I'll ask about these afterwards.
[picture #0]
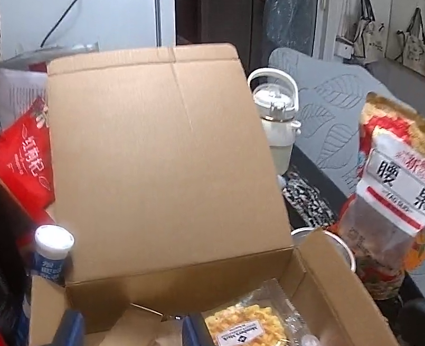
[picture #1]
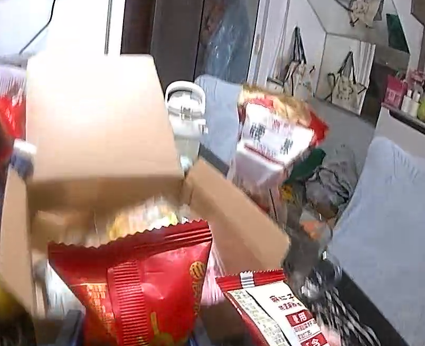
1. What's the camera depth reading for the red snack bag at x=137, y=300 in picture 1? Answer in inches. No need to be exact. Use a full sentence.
The z-distance from the camera to the red snack bag at x=137, y=300 in picture 1 is 3in.
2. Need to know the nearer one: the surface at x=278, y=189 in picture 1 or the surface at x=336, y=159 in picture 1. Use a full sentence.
Comparing the surface at x=278, y=189 in picture 1 and the surface at x=336, y=159 in picture 1, the smaller distance from the camera belongs to the surface at x=278, y=189 in picture 1.
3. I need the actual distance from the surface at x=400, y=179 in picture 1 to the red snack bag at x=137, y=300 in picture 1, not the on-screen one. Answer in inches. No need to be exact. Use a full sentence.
The surface at x=400, y=179 in picture 1 and the red snack bag at x=137, y=300 in picture 1 are 34in apart.
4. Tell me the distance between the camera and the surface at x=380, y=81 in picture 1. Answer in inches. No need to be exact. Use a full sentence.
From where the picture was taken, the surface at x=380, y=81 in picture 1 is about 101in away.
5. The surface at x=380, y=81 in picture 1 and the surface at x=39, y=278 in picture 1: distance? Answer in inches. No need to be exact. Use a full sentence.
A string stretched from the surface at x=380, y=81 in picture 1 to the surface at x=39, y=278 in picture 1 would measure 119in.
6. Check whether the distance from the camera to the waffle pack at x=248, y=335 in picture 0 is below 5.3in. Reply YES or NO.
NO
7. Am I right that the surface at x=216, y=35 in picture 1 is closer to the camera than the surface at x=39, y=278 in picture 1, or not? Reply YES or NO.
NO
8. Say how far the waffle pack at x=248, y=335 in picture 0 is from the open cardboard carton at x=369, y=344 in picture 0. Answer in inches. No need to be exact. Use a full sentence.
Between the waffle pack at x=248, y=335 in picture 0 and the open cardboard carton at x=369, y=344 in picture 0, the distance is 4in.
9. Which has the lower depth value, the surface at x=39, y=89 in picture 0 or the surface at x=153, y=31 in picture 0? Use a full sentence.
The surface at x=39, y=89 in picture 0 and the surface at x=153, y=31 in picture 0 differ in depth, and the closer of them is the surface at x=39, y=89 in picture 0.
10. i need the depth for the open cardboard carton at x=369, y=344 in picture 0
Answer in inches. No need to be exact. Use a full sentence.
The z-distance from the camera to the open cardboard carton at x=369, y=344 in picture 0 is 9in.
